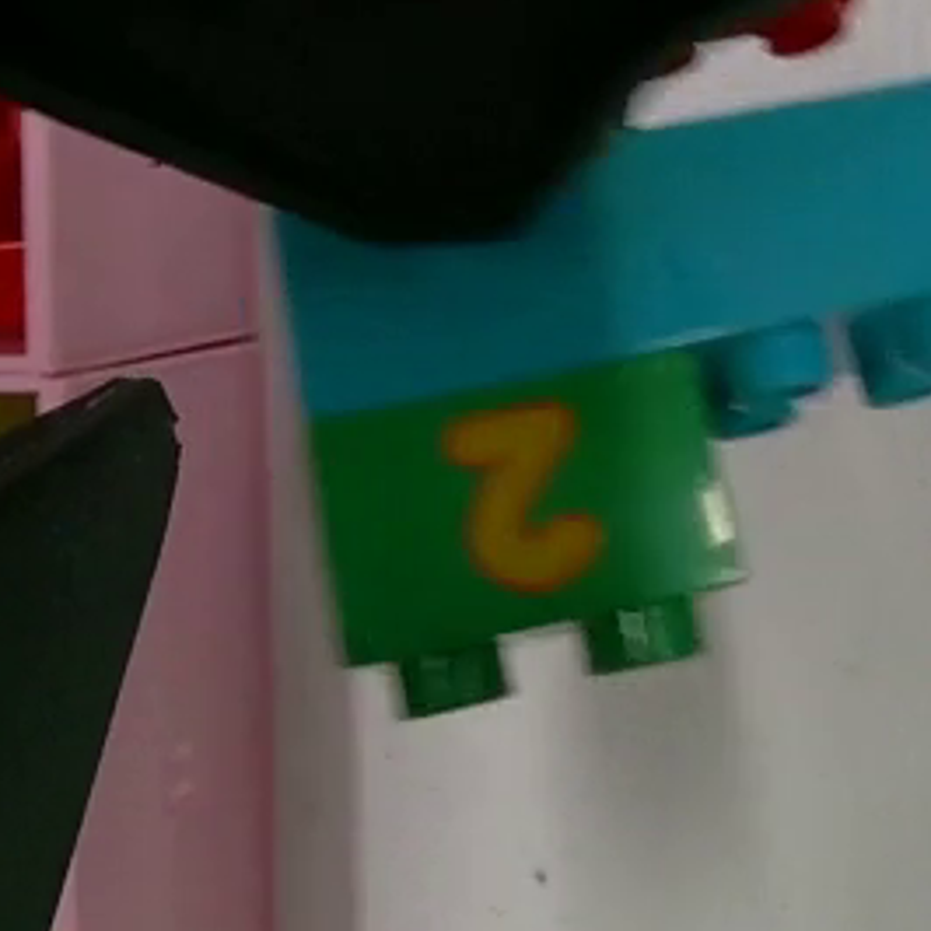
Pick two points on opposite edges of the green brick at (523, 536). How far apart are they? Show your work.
Real size ≈ 3.0 cm
Endpoints: (334, 574), (722, 498)
Size in the image = √((722 - 334)² + (574 - 498)²) = 395 px
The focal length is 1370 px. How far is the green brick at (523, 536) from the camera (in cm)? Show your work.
Distance from the camera = focal length × real size / size in the image = 1370 × 3.0 / 395 = 10.4 cm
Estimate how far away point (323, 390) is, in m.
0.106
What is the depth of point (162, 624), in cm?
22.6
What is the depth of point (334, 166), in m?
0.079
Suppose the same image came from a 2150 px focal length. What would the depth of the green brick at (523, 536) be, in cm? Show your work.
Distance from the camera = focal length × real size / size in the image = 2150 × 3.0 / 395 = 16.3 cm
